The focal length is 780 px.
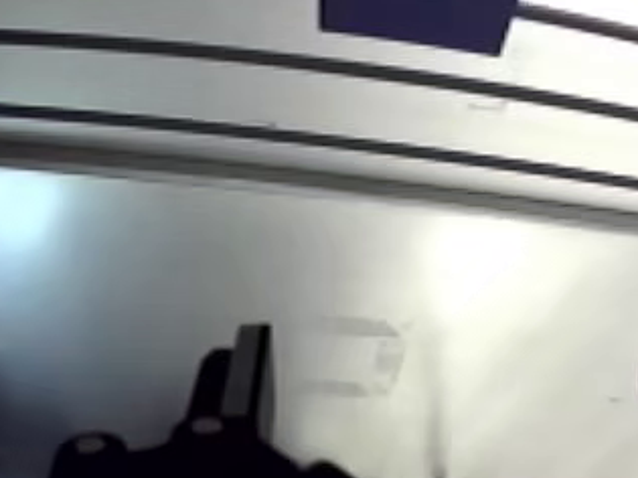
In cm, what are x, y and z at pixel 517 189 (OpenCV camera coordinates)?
(11.8, -3.0, 45.2)

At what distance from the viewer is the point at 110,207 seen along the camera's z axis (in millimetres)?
448

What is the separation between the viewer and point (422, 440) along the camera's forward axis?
0.647 meters

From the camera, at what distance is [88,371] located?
57.5cm

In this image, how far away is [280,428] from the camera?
24.85 inches

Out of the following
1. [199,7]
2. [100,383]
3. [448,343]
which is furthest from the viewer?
[100,383]

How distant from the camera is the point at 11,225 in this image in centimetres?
45.9

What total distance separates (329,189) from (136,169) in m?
0.110

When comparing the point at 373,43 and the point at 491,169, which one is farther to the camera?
the point at 491,169

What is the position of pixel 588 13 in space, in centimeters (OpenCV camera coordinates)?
(13.4, -11.3, 36.2)

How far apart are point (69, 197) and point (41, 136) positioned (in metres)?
0.040

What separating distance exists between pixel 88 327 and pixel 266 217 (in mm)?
173

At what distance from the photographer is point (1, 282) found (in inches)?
19.65

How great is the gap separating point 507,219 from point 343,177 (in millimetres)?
102

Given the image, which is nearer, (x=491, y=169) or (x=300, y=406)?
(x=491, y=169)

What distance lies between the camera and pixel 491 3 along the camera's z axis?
0.284m

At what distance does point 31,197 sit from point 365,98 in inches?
8.07

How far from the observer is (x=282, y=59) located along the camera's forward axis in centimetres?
39.2

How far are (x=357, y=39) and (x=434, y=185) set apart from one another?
0.362 ft

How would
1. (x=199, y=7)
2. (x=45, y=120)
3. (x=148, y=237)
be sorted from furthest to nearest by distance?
(x=148, y=237)
(x=45, y=120)
(x=199, y=7)

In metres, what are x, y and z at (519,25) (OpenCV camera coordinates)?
(0.100, -0.107, 0.369)

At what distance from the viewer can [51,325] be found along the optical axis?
1.754ft

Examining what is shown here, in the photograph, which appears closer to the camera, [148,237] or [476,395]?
[148,237]
